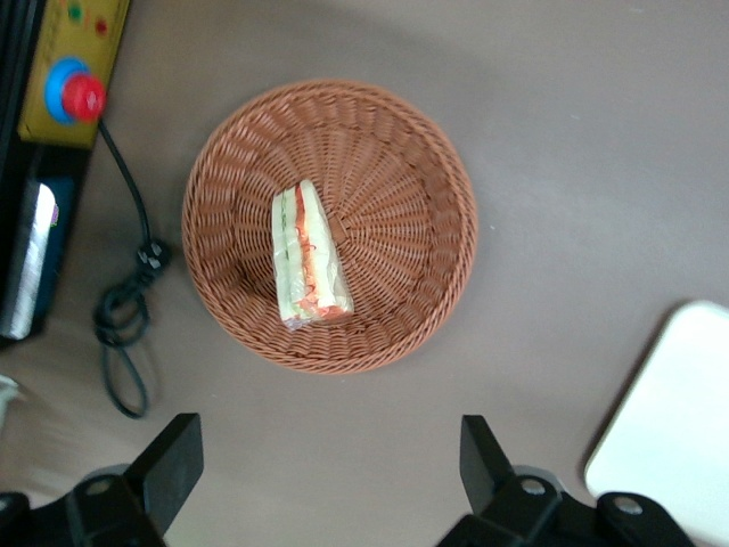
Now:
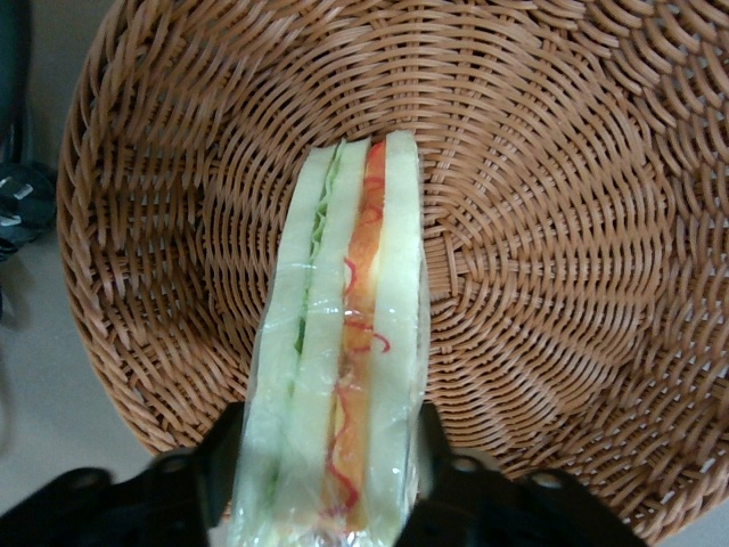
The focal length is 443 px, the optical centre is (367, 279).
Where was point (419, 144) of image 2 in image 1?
[314, 182]
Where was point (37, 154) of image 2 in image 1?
[153, 234]
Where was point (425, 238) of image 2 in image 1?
[327, 218]
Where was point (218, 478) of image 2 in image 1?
on the gripper
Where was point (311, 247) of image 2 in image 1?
[283, 228]
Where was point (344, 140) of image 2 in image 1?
[285, 189]
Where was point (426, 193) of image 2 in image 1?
[322, 199]
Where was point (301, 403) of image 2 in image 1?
[292, 270]
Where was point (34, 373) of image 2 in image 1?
[168, 346]
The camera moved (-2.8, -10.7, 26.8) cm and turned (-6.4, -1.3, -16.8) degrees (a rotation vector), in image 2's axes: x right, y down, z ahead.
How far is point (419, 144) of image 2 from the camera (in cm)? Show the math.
In image 1: (314, 182)
Lens distortion: small
Corrected for the turn = (314, 182) rotated by (6.4, 1.3, 16.8) degrees = (361, 119)
Parallax in x = 361 - 419 = -58 px
Pixels from centre = 361 - 367 = -6 px
Depth = (focal length × move right - pixels from centre × move ahead) / parallax = (443 × (-2.8) - (-6) × 26.8) / (-58) = (-1240.4 - (-160.8)) / (-58) = -1079.6 / (-58) = 18.6 cm
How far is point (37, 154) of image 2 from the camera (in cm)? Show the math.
In image 1: (153, 234)
Lens distortion: small
Corrected for the turn = (153, 234) rotated by (6.4, 1.3, 16.8) degrees = (190, 125)
Parallax in x = 190 - 37 = 153 px
Pixels from centre = 190 - 367 = -177 px
Depth = (focal length × move right - pixels from centre × move ahead) / parallax = (443 × (-2.8) - (-177) × 26.8) / 153 = (-1240.4 - (-4743.6)) / 153 = 3503.2 / 153 = 22.9 cm
